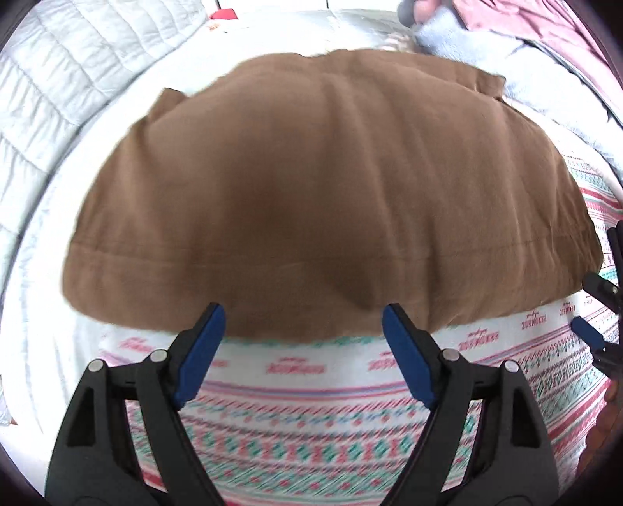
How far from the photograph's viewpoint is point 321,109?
0.654 feet

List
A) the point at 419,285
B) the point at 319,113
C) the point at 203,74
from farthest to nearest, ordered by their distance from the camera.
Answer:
the point at 203,74 → the point at 319,113 → the point at 419,285

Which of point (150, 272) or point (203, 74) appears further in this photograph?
point (203, 74)

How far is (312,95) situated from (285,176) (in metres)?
0.11

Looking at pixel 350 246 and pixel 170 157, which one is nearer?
pixel 350 246

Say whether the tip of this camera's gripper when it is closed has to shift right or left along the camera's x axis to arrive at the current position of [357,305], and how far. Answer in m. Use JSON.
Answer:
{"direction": "right", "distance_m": 0.037}

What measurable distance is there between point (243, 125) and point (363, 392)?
250mm

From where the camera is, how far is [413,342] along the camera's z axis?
0.08m

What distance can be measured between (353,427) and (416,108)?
0.29 m

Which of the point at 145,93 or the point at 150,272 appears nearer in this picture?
the point at 150,272

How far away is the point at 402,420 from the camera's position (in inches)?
5.21

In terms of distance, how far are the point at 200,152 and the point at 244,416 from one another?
23.2cm

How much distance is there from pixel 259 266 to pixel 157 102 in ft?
1.11

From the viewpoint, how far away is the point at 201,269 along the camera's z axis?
169 millimetres

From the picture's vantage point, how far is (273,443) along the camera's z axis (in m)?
0.13

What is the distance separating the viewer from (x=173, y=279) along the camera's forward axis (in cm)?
16.8

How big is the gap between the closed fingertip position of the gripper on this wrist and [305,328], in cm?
3.2

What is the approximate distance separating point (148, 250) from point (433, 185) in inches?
9.69

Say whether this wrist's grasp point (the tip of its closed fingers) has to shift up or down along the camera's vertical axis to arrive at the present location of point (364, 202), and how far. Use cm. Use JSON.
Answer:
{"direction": "up", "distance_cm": 6.6}

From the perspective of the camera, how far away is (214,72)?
40.5cm

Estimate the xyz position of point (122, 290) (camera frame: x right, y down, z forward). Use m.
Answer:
(-0.167, 0.040, 0.171)

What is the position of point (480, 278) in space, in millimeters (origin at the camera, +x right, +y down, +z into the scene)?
(133, 24, 141)

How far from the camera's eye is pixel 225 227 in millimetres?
175

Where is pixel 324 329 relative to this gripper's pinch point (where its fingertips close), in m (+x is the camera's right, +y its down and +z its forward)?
(0.014, 0.021, 0.023)

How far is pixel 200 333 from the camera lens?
0.283 ft

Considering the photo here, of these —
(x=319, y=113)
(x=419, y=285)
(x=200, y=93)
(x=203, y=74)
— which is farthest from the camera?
(x=203, y=74)

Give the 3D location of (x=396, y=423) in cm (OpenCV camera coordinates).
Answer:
(7.0, 13.2, 13.2)
